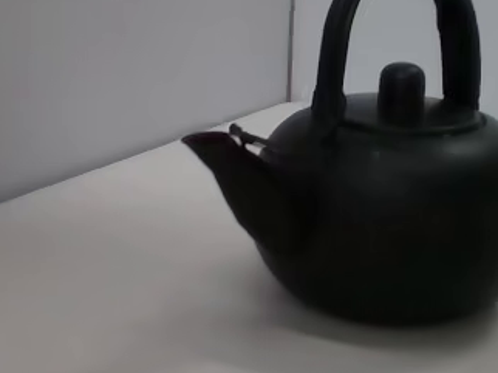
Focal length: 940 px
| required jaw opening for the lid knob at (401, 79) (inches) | 0.8 |
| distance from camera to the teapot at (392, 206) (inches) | 14.9 |
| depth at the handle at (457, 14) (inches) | 17.0 |
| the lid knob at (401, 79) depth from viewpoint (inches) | 16.1 |
